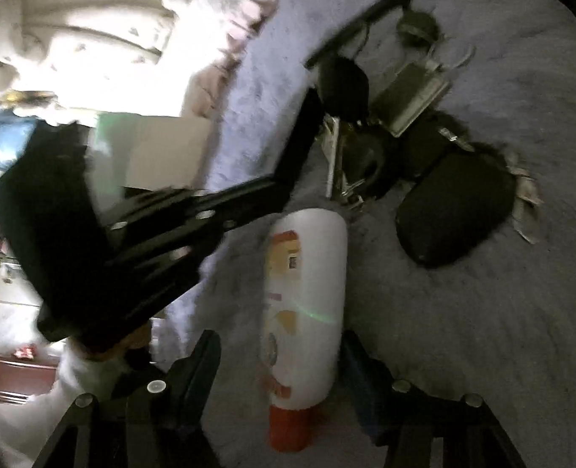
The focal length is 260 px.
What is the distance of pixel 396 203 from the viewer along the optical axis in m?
0.119

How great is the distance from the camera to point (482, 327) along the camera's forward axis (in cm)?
7.3

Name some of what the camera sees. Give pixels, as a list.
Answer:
- tube (304, 305)

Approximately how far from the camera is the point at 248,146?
0.252 metres

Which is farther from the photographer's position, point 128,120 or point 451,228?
point 128,120

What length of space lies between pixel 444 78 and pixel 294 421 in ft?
0.617

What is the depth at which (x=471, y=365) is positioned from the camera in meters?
0.072

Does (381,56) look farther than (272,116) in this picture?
No

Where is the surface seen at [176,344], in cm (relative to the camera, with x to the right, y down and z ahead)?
(-16.8, 16.4, 34.2)

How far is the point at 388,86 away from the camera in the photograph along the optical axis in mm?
128

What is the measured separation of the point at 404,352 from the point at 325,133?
13.7 cm

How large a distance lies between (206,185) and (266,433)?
28.6 centimetres

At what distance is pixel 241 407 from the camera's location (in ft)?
0.615

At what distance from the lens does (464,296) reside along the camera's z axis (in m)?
0.082

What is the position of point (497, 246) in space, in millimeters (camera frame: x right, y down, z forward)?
(79, 1, 75)

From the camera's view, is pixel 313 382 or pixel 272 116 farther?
pixel 272 116

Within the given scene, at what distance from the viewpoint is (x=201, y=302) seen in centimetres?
28.6

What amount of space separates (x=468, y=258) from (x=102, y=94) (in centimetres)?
103.0
